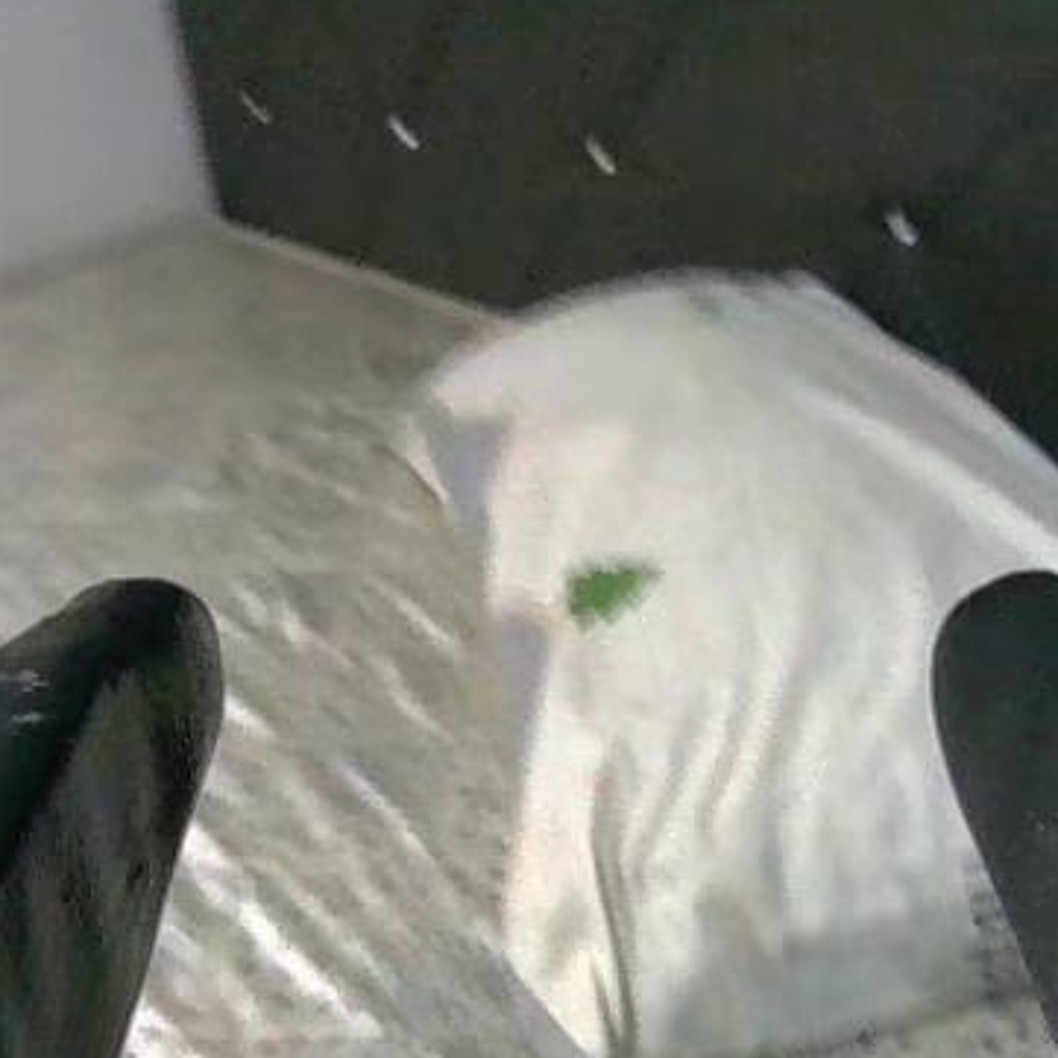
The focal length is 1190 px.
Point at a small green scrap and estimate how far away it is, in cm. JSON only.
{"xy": [602, 590], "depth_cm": 55.8}
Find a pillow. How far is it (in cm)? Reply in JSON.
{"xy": [731, 502], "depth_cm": 57.5}
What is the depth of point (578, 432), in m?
0.662
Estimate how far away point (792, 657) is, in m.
0.499
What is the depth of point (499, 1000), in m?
0.533
